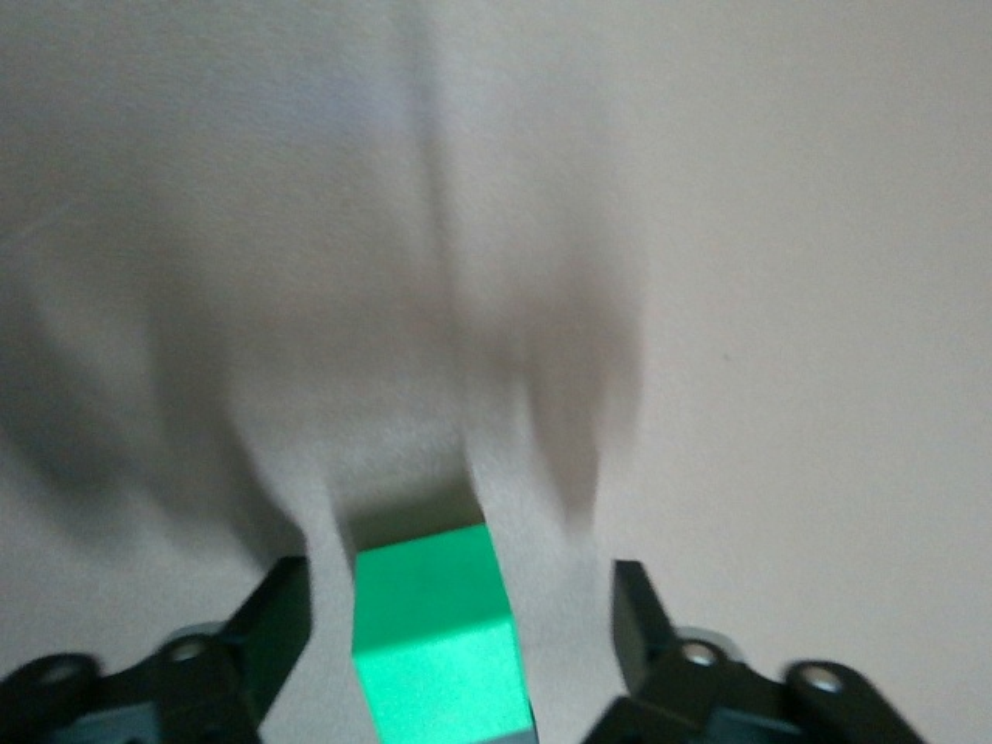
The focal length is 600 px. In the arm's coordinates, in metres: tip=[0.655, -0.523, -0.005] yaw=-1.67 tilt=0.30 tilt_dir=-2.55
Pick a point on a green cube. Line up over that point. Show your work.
Green cube: pixel (436, 636)
Going straight down, the gripper lands at: (463, 605)
Offset right in the image ≈ -0.009 m
Offset up in the image ≈ 0.021 m, after correcting for the viewing angle (in raw pixels, the point is below the landing spot)
Image right, in the arm's axes = (cos(yaw), sin(yaw)) = (cos(-1.67), sin(-1.67)) = (-0.099, -0.995)
Image up, in the arm's axes = (-sin(yaw), cos(yaw)) = (0.995, -0.099)
Move = offset right · image right + offset up · image up = -0.009 · (-0.099, -0.995) + 0.021 · (0.995, -0.099) = (0.022, 0.007) m
New position = tip + move = (0.655, -0.523) + (0.022, 0.007) = (0.677, -0.516) m
Distance to move = √(0.022² + 0.007²) = 0.023 m
Already lined up (within 0.02 m)? 0.023 ≥ 0.02, so no
